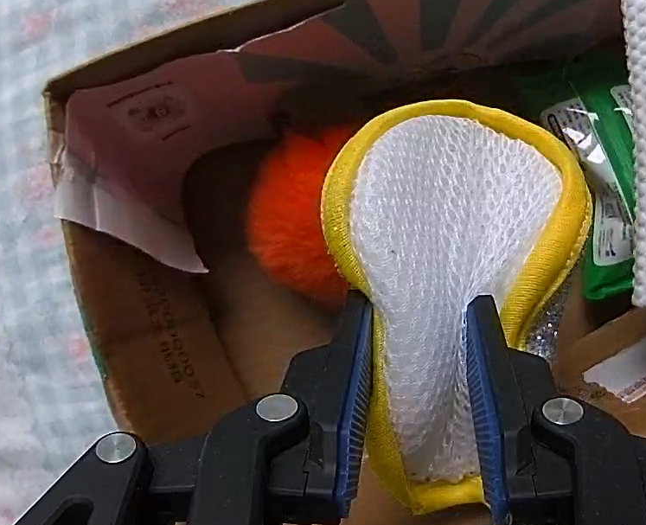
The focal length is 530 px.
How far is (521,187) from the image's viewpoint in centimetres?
13.2

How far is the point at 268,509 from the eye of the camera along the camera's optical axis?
2.79 inches

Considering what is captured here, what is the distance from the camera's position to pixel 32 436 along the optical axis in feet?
0.844

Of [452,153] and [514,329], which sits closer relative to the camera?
[514,329]

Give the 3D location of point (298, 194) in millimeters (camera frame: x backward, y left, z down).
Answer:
(-185, 9, -24)

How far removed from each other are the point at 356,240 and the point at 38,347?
0.724ft

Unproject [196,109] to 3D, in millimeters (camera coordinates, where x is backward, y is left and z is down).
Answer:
(-196, 50, -57)

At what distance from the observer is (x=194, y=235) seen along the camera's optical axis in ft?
0.795

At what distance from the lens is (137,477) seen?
0.073m

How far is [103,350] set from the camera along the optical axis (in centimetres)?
15.0

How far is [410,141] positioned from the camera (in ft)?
0.438

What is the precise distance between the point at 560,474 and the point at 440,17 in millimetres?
166

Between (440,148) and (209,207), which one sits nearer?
(440,148)

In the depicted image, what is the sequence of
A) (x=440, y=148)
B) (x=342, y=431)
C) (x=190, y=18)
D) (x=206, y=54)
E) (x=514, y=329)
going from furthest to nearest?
(x=190, y=18)
(x=206, y=54)
(x=440, y=148)
(x=514, y=329)
(x=342, y=431)

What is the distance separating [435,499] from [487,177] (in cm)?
8.6

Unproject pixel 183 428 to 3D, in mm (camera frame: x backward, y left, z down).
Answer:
(-173, 49, 57)

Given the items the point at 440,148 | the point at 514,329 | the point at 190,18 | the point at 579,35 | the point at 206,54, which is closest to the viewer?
the point at 514,329

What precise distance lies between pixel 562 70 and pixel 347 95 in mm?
106

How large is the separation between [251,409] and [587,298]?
0.190m

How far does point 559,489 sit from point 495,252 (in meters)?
0.067

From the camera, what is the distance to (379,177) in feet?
0.414

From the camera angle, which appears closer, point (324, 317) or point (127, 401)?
point (127, 401)

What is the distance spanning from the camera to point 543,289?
0.118m
